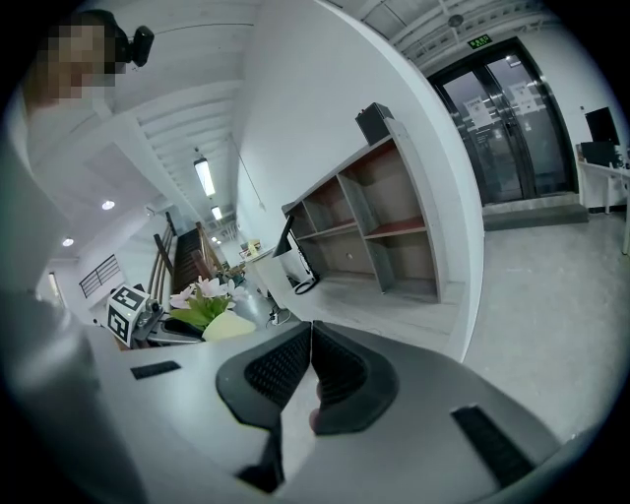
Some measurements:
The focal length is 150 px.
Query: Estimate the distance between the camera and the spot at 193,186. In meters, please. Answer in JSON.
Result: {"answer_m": 2.42}
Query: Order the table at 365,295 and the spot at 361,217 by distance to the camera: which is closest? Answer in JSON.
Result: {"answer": "spot at 361,217"}
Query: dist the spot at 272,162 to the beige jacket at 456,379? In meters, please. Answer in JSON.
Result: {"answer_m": null}
